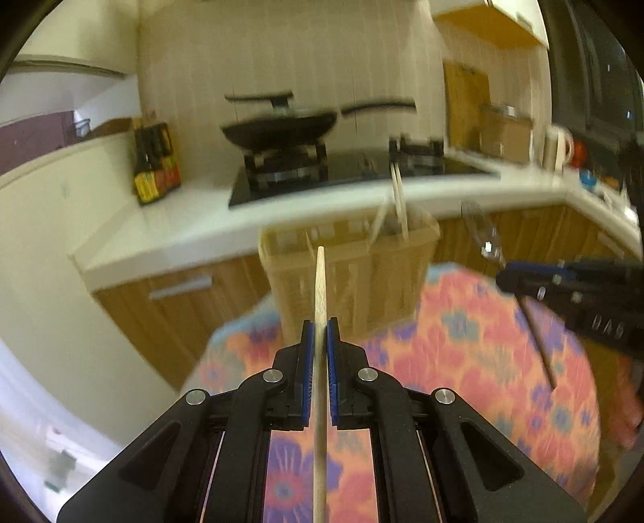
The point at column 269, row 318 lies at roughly 13.8 inches from the camera.
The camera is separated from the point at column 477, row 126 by 35.7 inches.
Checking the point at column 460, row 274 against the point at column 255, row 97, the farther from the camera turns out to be the point at column 255, row 97.
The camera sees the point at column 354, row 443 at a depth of 8.0 inches.
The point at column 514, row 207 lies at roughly 20.6 inches from the camera.
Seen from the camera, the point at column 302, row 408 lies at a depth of 2.6 inches.
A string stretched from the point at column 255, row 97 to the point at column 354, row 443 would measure 28.5 inches.
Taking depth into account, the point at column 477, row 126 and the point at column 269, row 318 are 50.4 inches apart.
